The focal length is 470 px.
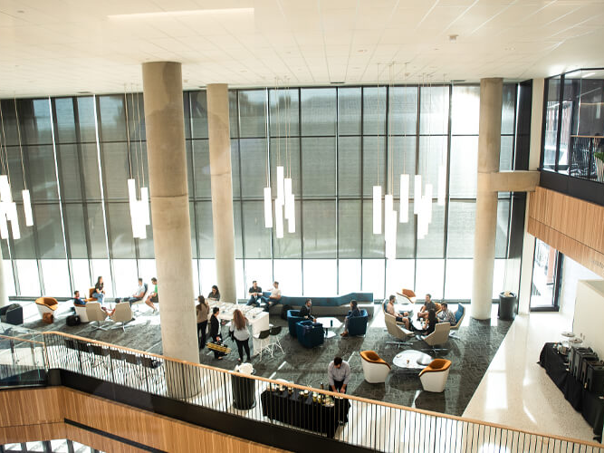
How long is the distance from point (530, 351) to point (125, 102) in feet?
42.5

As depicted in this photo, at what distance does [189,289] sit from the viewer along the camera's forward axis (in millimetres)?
8897

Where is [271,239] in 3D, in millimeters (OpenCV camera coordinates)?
(-936, 399, 14413)

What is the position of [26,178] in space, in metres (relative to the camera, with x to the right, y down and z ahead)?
(-8.63, -1.52, 14.89)

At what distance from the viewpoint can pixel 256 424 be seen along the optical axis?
7.66 meters

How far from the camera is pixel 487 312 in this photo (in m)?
12.9

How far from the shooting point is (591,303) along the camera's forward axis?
9967 millimetres

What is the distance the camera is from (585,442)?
5.77 meters

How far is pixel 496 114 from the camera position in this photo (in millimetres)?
12115

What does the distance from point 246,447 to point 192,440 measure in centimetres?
113

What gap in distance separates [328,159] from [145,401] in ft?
26.8

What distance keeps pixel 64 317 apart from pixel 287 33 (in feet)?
37.0

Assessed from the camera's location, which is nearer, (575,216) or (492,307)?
(575,216)

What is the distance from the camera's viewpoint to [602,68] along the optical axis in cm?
1049

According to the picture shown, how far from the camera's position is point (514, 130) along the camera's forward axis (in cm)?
1327

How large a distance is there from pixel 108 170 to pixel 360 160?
7.73 meters

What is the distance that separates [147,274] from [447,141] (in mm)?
10110

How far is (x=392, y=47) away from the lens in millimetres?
7459

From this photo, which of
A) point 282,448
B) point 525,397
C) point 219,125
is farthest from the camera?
point 219,125

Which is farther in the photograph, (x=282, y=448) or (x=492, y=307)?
(x=492, y=307)

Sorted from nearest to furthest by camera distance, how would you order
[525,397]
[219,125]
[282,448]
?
[282,448], [525,397], [219,125]

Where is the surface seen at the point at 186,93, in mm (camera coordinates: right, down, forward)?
(-3380, -3902, 13937)

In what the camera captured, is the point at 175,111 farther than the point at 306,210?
No
